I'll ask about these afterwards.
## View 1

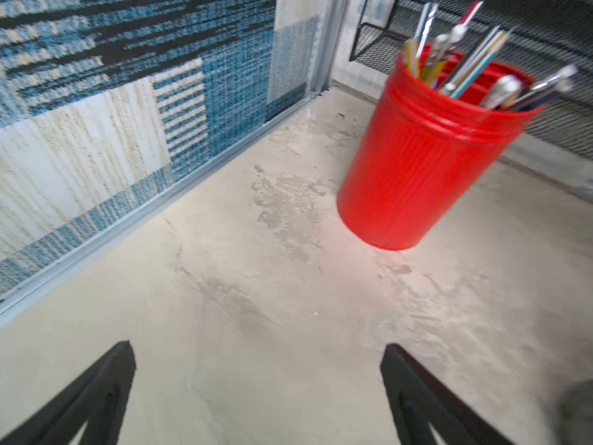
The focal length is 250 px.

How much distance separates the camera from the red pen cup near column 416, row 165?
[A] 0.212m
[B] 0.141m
A
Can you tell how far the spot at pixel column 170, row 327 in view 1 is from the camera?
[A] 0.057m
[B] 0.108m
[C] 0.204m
C
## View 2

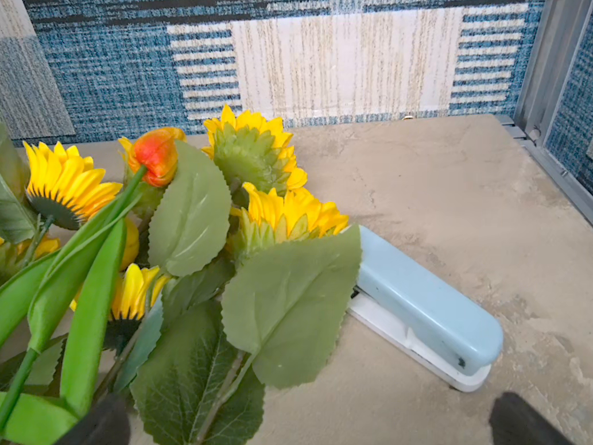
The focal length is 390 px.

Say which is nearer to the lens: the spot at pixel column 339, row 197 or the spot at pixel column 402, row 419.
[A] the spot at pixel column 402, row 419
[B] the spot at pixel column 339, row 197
A
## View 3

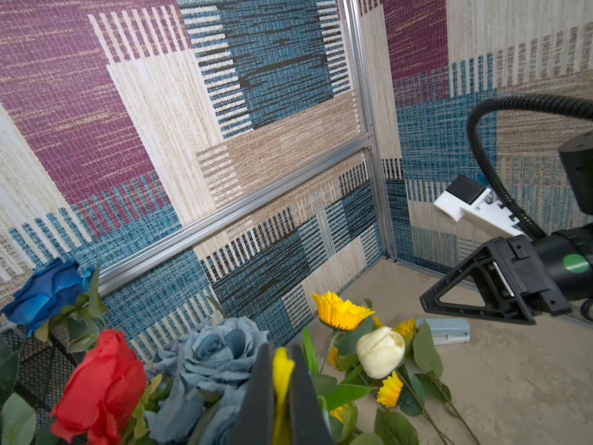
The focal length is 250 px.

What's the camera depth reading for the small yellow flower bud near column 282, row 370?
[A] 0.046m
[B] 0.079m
B
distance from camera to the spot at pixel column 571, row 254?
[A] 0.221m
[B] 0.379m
A
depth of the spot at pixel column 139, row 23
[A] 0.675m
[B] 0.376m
B
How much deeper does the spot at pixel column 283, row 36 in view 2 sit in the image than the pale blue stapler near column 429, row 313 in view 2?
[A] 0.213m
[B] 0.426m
A
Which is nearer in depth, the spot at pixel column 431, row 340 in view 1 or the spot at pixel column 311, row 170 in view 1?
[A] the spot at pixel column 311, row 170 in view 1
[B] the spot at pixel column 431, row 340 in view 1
B
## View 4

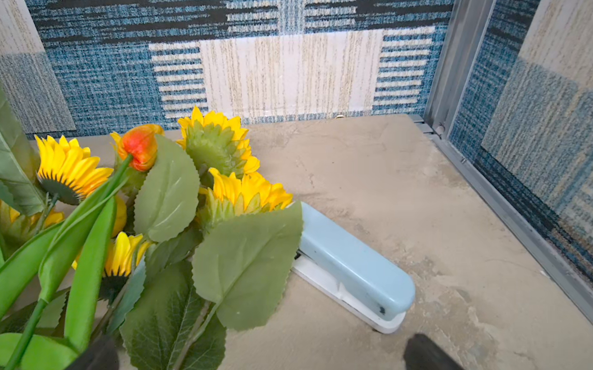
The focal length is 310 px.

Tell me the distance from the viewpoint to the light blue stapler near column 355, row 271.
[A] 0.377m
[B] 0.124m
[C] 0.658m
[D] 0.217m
D
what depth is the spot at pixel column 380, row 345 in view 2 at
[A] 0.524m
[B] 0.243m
B
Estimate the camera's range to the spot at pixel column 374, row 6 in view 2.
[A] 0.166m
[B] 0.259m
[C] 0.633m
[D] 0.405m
D
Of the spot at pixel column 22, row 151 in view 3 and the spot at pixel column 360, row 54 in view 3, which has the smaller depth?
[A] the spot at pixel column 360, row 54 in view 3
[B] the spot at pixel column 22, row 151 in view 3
B
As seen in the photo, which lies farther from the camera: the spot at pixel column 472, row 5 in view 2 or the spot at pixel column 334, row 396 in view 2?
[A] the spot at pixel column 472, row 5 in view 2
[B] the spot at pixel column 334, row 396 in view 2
A
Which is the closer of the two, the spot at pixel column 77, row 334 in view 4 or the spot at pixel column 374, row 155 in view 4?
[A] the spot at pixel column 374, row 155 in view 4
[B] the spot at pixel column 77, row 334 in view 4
B
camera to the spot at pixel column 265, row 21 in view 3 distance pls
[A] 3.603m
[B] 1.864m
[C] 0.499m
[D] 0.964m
C
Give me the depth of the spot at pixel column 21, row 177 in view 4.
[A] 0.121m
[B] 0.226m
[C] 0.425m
B
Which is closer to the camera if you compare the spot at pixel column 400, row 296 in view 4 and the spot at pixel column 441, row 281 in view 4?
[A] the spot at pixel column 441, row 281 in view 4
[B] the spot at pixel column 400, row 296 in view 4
B
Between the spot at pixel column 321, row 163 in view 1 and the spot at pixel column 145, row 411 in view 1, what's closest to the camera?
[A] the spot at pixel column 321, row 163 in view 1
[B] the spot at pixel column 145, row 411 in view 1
B
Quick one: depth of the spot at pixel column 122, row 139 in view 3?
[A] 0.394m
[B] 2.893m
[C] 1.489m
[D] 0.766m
A
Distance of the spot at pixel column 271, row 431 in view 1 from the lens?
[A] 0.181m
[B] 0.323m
A
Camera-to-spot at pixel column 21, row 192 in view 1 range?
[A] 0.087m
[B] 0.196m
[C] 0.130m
B
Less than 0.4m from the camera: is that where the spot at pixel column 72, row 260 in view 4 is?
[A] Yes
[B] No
A
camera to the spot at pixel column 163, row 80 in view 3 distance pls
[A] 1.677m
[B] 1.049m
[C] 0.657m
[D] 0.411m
D
